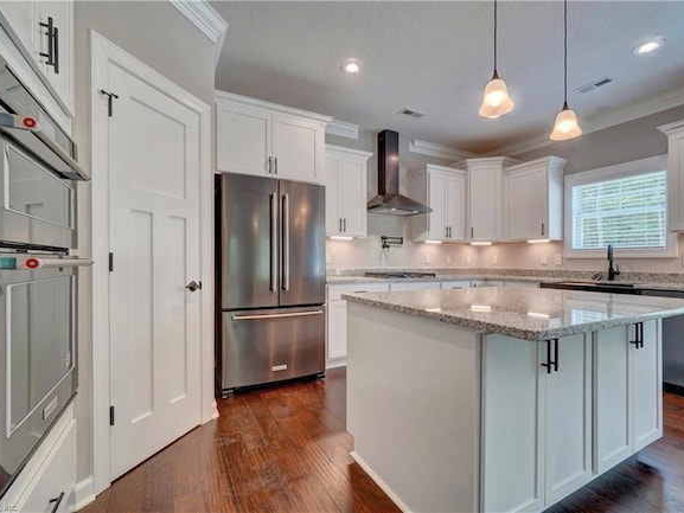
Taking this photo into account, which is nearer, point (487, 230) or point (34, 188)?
point (34, 188)

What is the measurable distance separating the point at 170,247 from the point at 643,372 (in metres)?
2.75

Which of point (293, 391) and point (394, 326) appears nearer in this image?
point (394, 326)

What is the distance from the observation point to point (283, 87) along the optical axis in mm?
3333

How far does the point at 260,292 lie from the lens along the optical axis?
295cm

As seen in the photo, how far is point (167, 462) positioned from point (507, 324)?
6.36ft

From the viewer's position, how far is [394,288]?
3.78 m

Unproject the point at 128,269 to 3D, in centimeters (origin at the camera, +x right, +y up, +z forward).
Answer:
(-113, -7, 185)

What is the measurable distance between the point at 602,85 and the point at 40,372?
4437 millimetres

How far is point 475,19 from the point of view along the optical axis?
229cm

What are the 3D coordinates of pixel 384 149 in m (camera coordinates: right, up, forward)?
(0.56, 1.38, 4.38)

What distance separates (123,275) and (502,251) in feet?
15.3

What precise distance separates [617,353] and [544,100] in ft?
9.40

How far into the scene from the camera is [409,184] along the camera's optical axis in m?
4.70

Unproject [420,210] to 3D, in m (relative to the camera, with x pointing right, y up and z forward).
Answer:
(0.98, 0.57, 4.18)

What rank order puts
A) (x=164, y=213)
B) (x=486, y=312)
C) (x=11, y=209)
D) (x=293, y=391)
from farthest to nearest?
(x=293, y=391)
(x=164, y=213)
(x=486, y=312)
(x=11, y=209)

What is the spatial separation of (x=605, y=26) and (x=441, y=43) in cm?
112

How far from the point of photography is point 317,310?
322 centimetres

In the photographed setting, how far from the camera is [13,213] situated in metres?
0.95

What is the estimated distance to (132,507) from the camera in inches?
61.8

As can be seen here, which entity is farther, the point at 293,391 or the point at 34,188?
the point at 293,391

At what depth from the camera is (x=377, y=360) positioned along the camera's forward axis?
1707 millimetres

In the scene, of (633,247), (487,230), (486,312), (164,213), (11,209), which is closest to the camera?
(11,209)
